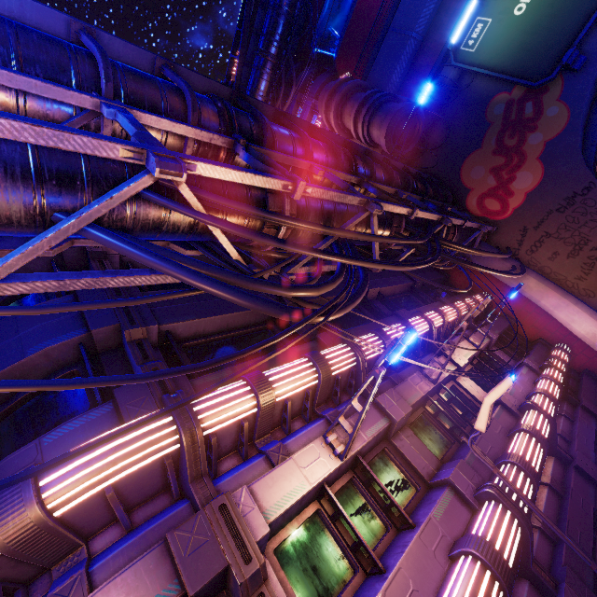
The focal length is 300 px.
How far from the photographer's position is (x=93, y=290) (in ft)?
22.0

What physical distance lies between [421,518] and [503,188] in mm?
17112

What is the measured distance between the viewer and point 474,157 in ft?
56.3

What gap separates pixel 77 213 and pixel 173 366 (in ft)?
14.2

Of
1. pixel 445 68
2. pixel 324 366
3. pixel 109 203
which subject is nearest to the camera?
pixel 109 203

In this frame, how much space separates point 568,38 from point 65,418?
23126 mm

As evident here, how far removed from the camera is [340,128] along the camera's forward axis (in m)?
20.5

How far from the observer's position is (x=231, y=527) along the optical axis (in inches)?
166

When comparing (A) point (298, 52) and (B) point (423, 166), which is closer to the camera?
(B) point (423, 166)

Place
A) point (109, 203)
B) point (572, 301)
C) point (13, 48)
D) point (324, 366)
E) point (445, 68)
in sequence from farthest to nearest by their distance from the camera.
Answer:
point (445, 68)
point (572, 301)
point (324, 366)
point (13, 48)
point (109, 203)

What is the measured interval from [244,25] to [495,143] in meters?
15.2

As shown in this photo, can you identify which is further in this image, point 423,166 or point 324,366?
point 423,166

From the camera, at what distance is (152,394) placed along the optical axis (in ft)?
17.3

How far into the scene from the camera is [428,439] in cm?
858

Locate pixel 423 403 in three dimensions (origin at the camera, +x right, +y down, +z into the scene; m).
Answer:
(3.89, 3.28, 9.32)

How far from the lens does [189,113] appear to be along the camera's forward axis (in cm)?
604

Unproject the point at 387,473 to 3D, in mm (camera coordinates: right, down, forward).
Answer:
(2138, 4198, 7164)

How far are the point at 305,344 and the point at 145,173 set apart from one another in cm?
612

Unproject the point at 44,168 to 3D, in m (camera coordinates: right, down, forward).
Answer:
(-2.92, -1.49, 3.43)

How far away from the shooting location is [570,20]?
44.1 feet

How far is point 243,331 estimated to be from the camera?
352 inches

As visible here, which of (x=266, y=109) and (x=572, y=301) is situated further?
(x=572, y=301)

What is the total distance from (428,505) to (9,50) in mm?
10744
